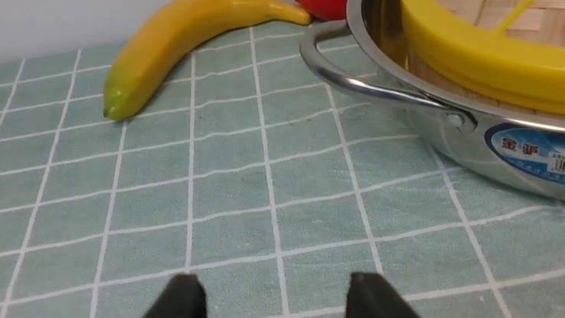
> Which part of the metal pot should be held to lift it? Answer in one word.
Handle
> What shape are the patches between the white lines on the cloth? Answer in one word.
Rectangular
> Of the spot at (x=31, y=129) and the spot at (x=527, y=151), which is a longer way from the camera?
spot at (x=31, y=129)
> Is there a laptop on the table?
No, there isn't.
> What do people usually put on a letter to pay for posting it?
A postage stamp
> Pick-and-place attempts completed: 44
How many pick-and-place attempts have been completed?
44 attempts
